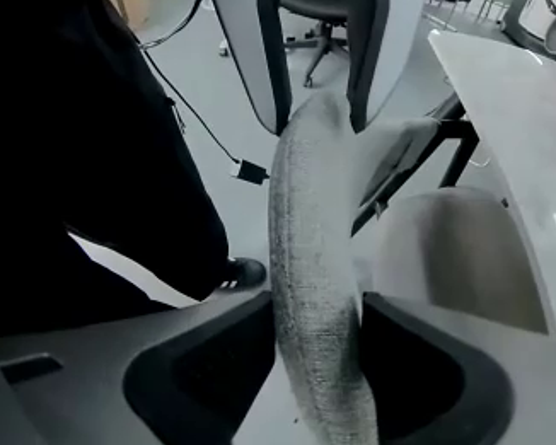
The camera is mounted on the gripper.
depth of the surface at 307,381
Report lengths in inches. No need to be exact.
The camera is 3 in from the surface at 307,381.
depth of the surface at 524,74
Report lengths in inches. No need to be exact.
The camera is 10 in from the surface at 524,74.
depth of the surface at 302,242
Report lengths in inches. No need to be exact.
The camera is 4 in from the surface at 302,242.
